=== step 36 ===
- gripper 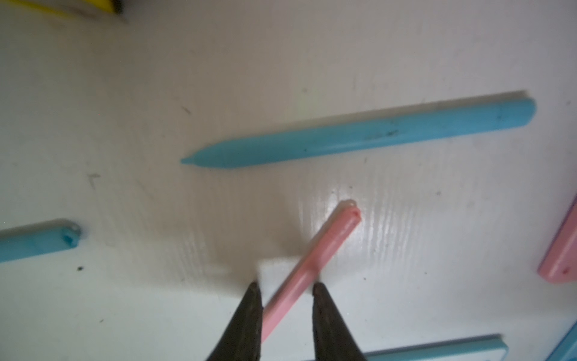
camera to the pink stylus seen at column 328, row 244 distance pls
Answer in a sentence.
It's about 9 centimetres away.
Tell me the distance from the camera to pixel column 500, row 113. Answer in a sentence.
I'd say 7 centimetres.
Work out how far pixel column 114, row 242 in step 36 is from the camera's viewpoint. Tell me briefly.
8 centimetres from the camera.
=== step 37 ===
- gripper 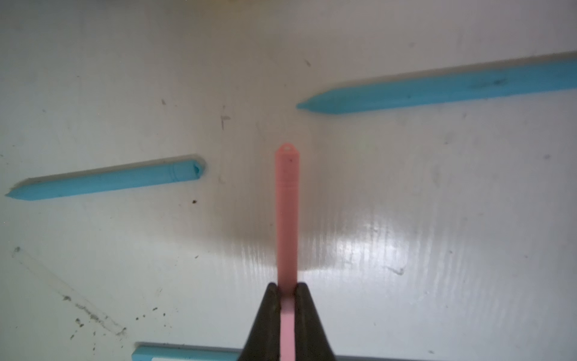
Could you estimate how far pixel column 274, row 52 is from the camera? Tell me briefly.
Somewhere near 8 centimetres.
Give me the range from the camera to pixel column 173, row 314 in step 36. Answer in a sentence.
I'd say 10 centimetres.
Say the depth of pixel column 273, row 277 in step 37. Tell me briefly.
11 centimetres or so.
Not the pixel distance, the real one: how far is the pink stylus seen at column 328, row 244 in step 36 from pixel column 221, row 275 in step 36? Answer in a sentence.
That's roughly 5 centimetres.
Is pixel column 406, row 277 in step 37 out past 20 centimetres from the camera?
No
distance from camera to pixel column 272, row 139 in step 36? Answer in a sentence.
I'd say 7 centimetres.
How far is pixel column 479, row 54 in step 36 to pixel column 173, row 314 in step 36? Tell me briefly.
Around 15 centimetres, point to point.
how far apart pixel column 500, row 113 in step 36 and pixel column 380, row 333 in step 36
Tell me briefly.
12 centimetres
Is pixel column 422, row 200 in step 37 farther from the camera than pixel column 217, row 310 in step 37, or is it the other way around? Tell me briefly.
pixel column 217, row 310 in step 37
